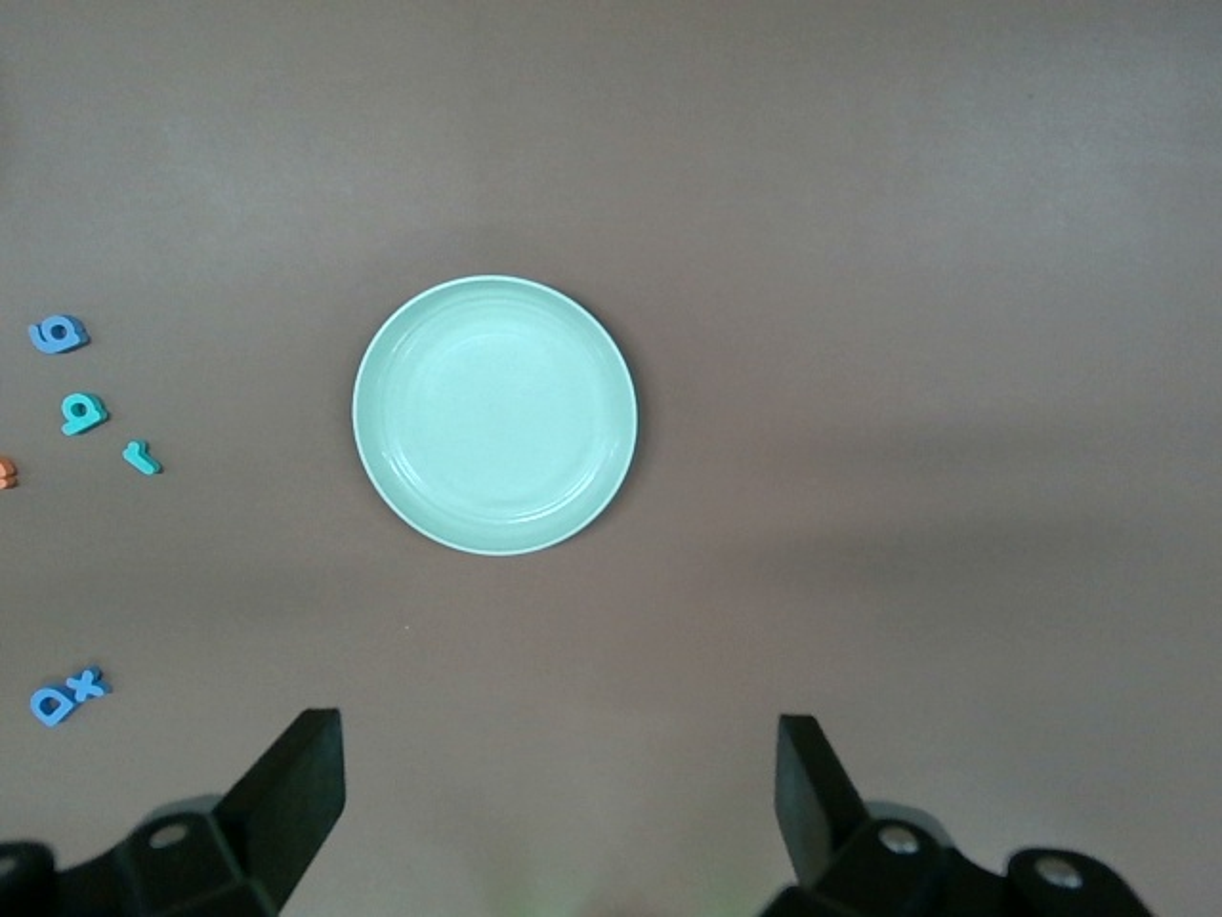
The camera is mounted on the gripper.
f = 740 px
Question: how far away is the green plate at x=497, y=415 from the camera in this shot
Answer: 21.1 in

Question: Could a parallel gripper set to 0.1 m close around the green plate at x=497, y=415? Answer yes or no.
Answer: no

